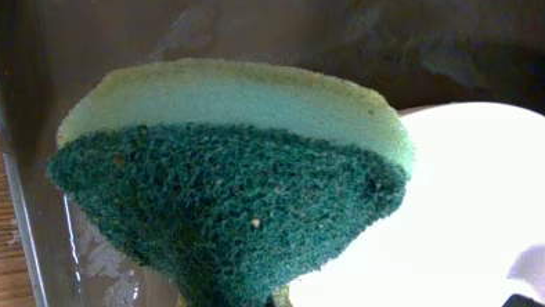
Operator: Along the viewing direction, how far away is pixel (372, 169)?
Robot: 3 inches.
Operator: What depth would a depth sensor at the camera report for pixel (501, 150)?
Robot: 8 inches.
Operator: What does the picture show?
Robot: A close-up of a two-tone green scrubbing sponge in front of a white, plate-like object on a dark, shiny surface.
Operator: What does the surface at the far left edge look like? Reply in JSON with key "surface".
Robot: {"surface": "brown, wood-like"}
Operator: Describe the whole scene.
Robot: A sponge with a dark green scouring side and a paler green side is held up close to the camera. Behind it is a round white object, probably a plate, on a dark, shiny surface with a pale rim at the left. A strip of brown, wood-like surface shows at the left edge.
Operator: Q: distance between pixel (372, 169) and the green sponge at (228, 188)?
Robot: 1 inch.
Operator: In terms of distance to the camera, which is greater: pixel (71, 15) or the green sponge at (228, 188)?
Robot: Pixel (71, 15).
